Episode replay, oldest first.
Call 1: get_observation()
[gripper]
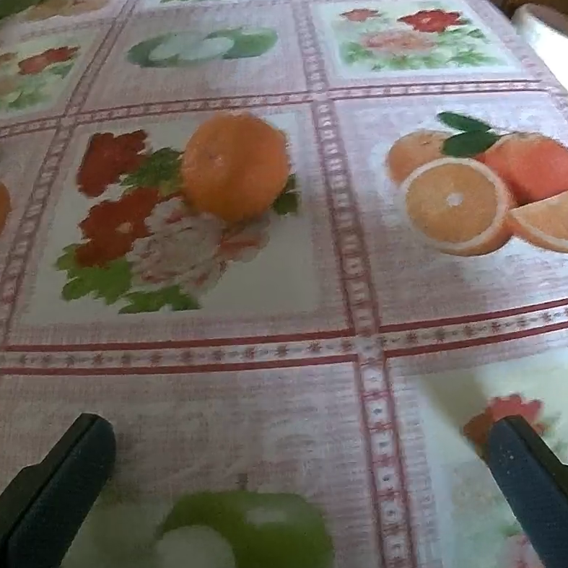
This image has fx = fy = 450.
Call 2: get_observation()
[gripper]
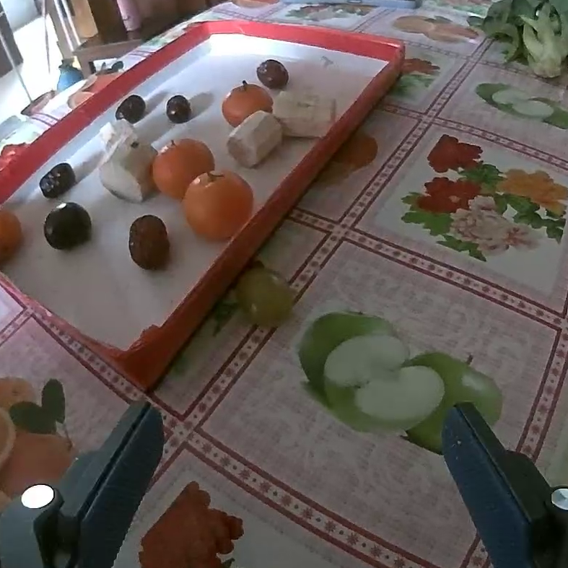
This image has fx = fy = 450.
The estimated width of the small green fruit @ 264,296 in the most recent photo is 0.027 m.
